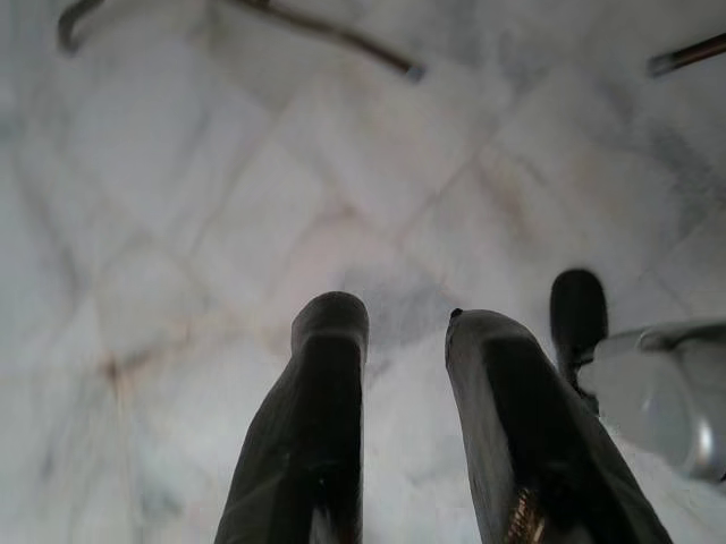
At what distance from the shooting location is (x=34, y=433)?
2.641 ft

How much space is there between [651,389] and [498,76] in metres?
0.505

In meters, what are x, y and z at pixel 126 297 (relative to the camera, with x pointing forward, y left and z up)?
(0.781, 0.412, -0.045)

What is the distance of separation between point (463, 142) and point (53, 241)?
0.736 meters

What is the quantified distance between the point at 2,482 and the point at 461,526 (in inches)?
31.29

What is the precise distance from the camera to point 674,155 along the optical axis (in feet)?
2.018

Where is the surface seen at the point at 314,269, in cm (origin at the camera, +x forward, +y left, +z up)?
(69.7, 8.1, 0.3)

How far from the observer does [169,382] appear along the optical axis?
744mm

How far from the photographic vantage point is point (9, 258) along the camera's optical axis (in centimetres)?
84.4

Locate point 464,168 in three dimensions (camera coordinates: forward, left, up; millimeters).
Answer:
(663, -137, 148)

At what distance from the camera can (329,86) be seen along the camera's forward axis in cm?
71.6

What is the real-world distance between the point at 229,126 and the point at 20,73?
445 mm

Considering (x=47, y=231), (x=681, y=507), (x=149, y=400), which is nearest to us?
(x=681, y=507)

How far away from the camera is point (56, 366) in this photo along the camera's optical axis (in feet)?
2.638

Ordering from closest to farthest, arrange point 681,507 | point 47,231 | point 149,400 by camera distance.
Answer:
point 681,507
point 149,400
point 47,231

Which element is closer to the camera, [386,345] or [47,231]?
[386,345]

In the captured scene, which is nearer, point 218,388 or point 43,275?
point 218,388

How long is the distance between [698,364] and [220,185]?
2.234 feet

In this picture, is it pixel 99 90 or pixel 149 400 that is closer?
pixel 149 400

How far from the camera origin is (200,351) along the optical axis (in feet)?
2.403

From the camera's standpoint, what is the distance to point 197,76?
0.806 m

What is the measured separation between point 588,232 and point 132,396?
750mm

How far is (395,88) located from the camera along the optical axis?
2.252ft
